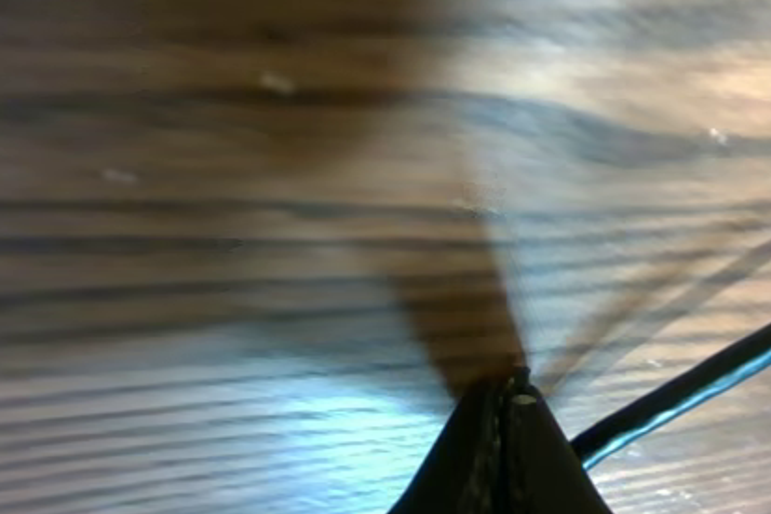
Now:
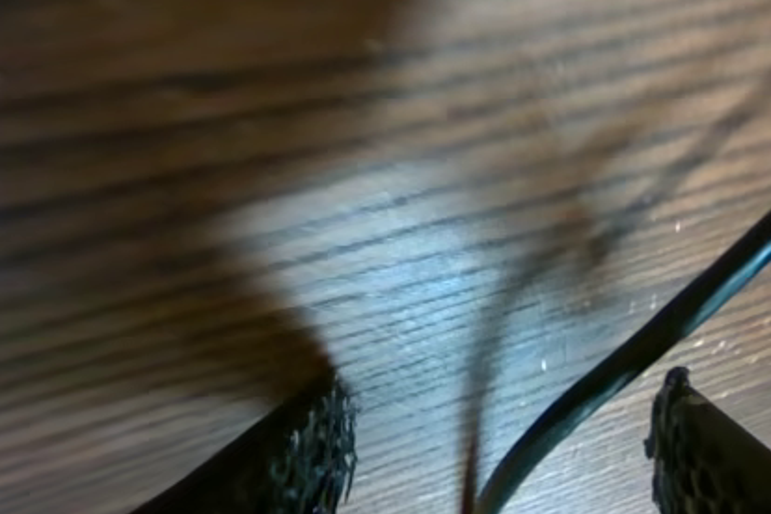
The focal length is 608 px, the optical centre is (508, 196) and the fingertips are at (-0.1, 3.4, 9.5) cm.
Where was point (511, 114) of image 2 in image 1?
[558, 277]
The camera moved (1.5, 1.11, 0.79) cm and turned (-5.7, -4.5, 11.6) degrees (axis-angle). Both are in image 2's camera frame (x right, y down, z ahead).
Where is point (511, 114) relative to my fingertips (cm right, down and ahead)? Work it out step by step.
Match in image 1: (558, 277)
Lens distortion: small
Without the rotation = (558, 277) rotated by (5.7, 4.5, -11.6) degrees = (615, 200)
Shift in x = 615 − 511 = 104 px
Pixels from centre = 615 − 508 = 107 px
Depth = (focal length × move right − pixels from centre × move ahead) ÷ shift = (608 × 1.5 − 107 × 0.79) ÷ 104 = (912 − 84.53) ÷ 104 = 827.47 ÷ 104 = 8.0 cm
Right of the camera = (x − centre x) × depth ÷ focal length = (511 − 508) × 8.0 ÷ 608 = 0.0 cm
Down from the camera = (y − centre y) × depth ÷ focal length = (114 − 196) × 8.0 ÷ 608 = -1.1 cm
Offset = (right, down, depth) − fingertips = (0.0, -1.1, 8.0) − (-0.1, 3.4, 9.5) = (0.1, -4.5, -1.5) cm
Would closing now pinch that exact spot? no
